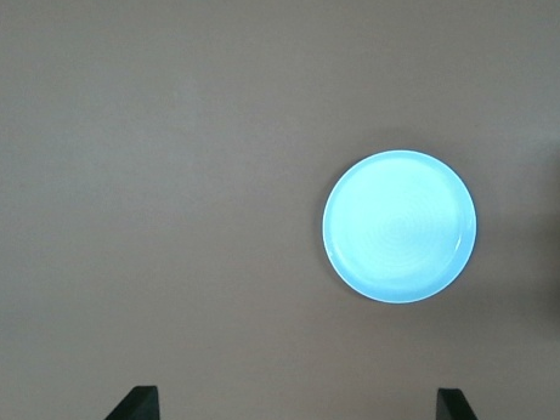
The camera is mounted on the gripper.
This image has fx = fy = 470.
I'd like to know the distance between pixel 458,338 and pixel 102,239. (Unit: cm) Round it.
Answer:
About 47 cm, straight-line.
In this photo, does pixel 267,318 lie less than 90 cm from the point the shot was taken from? True or false?
Answer:
true
What is the distance between the camera and pixel 192,102? (Unit: cm) Round it.
Answer:
That's 60 cm.
